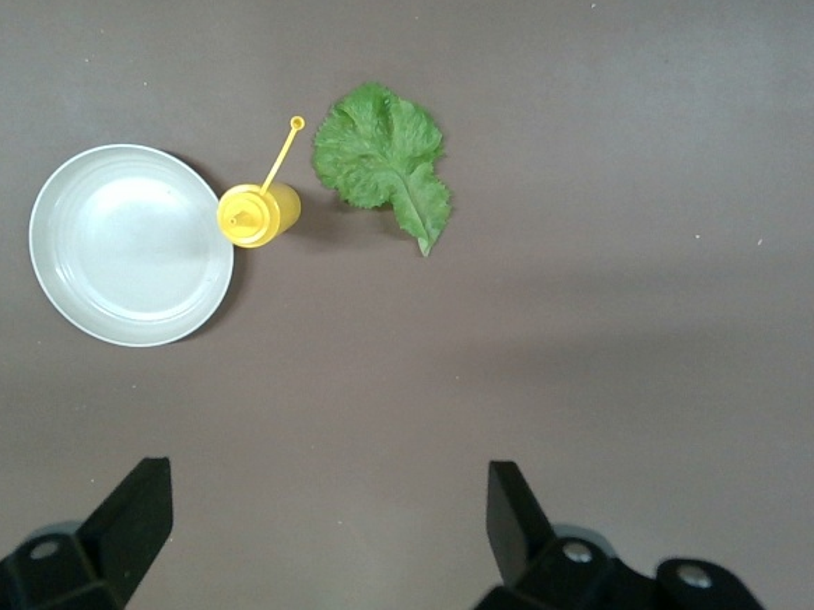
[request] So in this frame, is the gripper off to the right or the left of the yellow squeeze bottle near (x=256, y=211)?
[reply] right
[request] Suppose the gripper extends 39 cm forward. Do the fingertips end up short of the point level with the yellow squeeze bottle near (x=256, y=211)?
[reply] Nope
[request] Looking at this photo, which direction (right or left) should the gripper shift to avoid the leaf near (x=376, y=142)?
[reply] left
